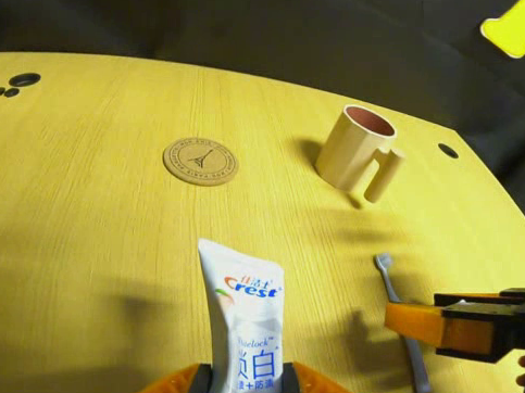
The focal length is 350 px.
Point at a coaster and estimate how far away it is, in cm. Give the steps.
Pixel: (199, 159)
Opposite edges: (164, 161), (237, 161)
Size in the image = 237 - 164 = 73 px
Physical size ≈ 8.9 cm
Distance from the camera = focal length × physical size / size in the image = 350 × 8.9 / 73 = 42.7 cm
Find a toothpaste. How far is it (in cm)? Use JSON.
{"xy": [242, 278], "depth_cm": 13.6}
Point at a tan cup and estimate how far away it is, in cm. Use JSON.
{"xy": [359, 142], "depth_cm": 39.3}
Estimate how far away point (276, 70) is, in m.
0.603
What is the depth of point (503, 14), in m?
0.433
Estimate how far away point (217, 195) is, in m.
0.375
